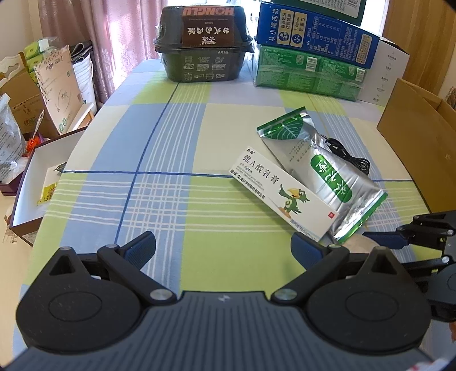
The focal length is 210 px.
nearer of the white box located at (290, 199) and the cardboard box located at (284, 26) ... the white box
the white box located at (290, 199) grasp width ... 3.8 centimeters
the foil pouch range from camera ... 26.1 centimeters
